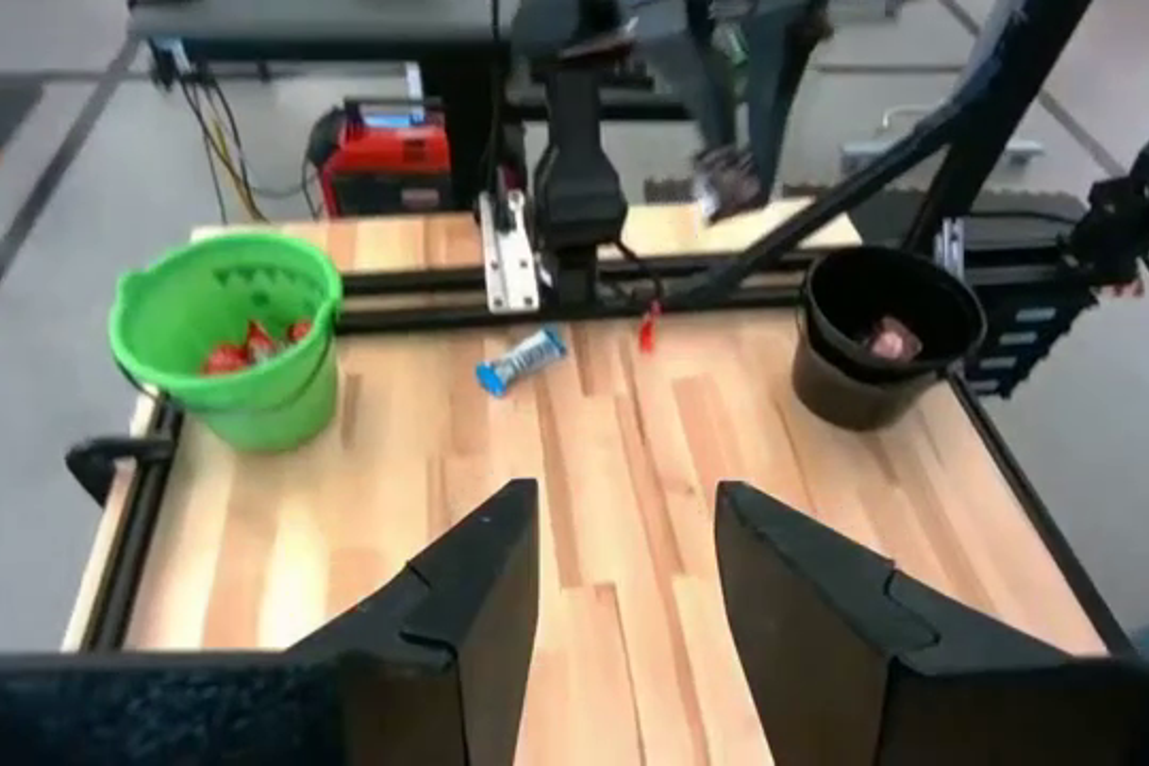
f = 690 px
Does the green basket at (256, 275) fit in 35 cm of space side to side? (yes/no)
Answer: yes
depth from camera for the green basket at (256, 275)
Use cm. A rough figure will do.
Answer: approximately 59 cm
